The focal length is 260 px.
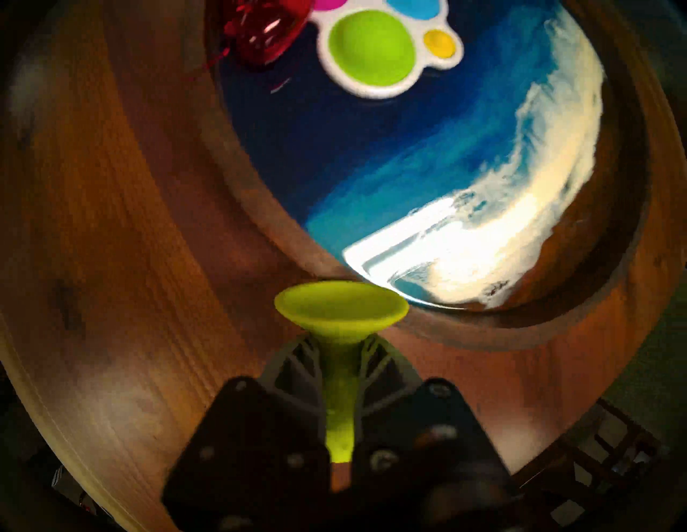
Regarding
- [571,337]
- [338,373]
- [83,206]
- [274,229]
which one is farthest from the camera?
[571,337]

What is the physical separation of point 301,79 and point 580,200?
0.26 metres

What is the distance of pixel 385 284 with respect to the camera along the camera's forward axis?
18.2 centimetres

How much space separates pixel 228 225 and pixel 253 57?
10.6cm

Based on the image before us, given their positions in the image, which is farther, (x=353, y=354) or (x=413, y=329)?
(x=413, y=329)

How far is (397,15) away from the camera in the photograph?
157 mm

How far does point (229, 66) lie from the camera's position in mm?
151

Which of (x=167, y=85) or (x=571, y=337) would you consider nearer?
(x=167, y=85)

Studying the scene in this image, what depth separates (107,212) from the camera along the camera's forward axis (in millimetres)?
160

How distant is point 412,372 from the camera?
86 millimetres

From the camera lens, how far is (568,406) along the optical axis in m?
0.24

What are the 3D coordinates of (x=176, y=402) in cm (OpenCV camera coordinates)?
(-12.3, 10.6, 17.9)

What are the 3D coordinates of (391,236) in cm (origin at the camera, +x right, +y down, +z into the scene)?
(3.6, -1.9, 17.9)

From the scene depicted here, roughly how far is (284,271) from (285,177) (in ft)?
0.21

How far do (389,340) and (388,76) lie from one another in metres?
0.19

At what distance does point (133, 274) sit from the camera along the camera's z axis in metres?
0.17

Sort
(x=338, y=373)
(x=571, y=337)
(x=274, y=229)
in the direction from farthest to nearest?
(x=571, y=337)
(x=274, y=229)
(x=338, y=373)

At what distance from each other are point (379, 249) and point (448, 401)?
0.12 m

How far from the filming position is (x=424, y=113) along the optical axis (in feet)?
0.57

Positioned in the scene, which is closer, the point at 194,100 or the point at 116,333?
the point at 194,100

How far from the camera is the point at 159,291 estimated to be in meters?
0.17

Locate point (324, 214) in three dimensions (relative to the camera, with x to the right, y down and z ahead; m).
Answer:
(-0.010, -0.032, 0.171)

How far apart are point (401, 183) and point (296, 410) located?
0.15 metres
